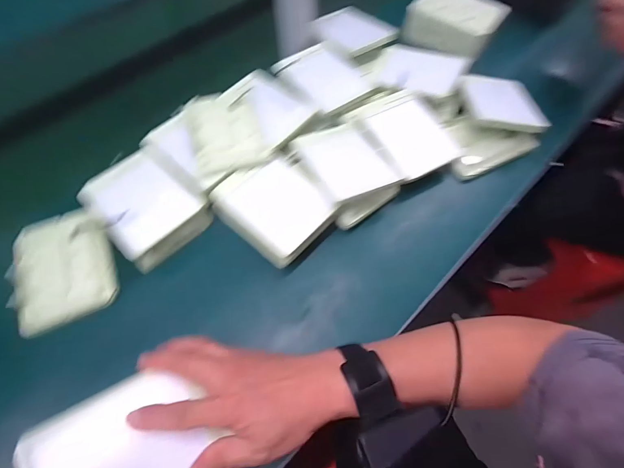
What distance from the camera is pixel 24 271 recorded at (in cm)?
38.5

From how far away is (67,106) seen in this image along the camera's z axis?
624 mm

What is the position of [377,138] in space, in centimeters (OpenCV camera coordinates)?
(9.2, -13.4, 46.0)

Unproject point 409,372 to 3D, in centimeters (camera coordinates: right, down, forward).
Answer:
(8.7, 12.3, 29.0)

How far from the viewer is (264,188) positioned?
414 mm

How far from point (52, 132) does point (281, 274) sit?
552 mm

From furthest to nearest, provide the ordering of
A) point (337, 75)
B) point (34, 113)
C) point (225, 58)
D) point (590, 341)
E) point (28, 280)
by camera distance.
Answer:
point (225, 58) > point (34, 113) > point (337, 75) > point (28, 280) > point (590, 341)

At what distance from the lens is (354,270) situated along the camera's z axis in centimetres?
41.8

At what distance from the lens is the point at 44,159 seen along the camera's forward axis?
0.615 meters

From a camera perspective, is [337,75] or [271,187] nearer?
[271,187]

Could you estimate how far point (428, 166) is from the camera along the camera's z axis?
17.63 inches

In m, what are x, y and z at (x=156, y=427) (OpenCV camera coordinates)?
(-0.124, 0.154, 0.259)

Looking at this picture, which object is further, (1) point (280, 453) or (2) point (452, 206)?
(2) point (452, 206)

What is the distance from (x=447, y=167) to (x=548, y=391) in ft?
1.027

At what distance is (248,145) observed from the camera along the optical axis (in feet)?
1.403

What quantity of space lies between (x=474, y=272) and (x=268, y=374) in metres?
0.907

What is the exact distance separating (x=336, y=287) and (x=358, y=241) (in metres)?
0.070

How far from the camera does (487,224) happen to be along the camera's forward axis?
17.38 inches

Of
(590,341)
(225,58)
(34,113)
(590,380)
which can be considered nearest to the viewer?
(590,380)

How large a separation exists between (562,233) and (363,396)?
766 millimetres

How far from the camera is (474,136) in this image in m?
0.480

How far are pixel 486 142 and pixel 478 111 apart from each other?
0.246 ft

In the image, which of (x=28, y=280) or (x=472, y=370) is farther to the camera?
(x=28, y=280)
